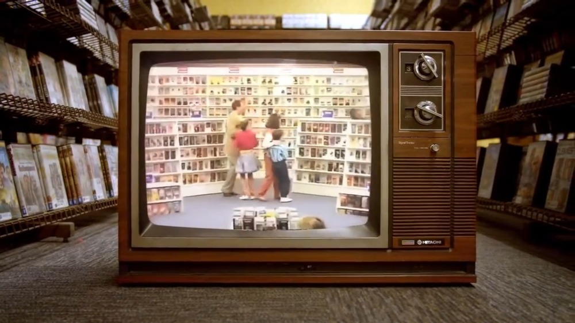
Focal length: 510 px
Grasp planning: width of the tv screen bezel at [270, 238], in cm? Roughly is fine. approx. 45 cm
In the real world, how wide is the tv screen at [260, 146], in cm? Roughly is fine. approx. 44 cm
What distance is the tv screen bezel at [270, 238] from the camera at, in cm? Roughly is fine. approx. 87 cm
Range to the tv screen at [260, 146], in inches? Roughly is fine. approx. 34 in
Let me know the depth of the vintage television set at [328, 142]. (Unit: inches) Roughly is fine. approx. 35 in
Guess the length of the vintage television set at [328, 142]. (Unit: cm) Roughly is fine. approx. 61 cm
